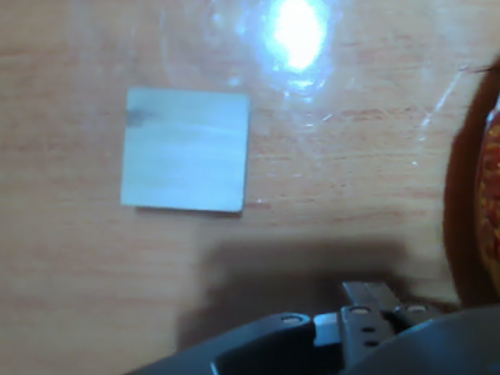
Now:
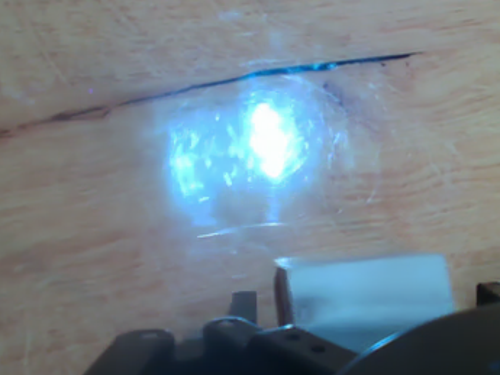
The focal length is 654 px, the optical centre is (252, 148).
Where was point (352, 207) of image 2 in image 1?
[214, 60]
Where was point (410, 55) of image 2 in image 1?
out of view
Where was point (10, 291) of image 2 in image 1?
out of view
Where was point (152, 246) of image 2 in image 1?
[49, 64]
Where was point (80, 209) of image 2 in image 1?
out of view
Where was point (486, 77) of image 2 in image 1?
out of view
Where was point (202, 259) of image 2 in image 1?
[86, 81]
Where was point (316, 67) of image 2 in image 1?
out of view
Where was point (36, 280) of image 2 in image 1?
out of view
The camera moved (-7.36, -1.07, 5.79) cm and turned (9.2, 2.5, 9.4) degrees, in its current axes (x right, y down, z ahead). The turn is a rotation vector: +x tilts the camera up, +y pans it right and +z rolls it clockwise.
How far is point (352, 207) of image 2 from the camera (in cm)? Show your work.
Same point in image 1: (214, 60)
Lens distortion: small
Without the rotation = (214, 60) rotated by (-9.2, -2.5, -9.4) degrees = (181, 175)
Disparity in x = 181 − 352 = -171 px
Pixels from centre = 181 − 252 = -71 px
Depth = (focal length × move right − pixels from centre × move ahead) ÷ disparity = (654 × (-7.36) − (-71) × 5.79) ÷ (-171) = (-4813.44 − (-411.09)) ÷ (-171) = -4402.35 ÷ (-171) = 25.7 cm
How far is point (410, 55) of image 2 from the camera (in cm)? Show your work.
Same point in image 1: out of view, so can't triangulate
Depth ≈ 26.5 cm
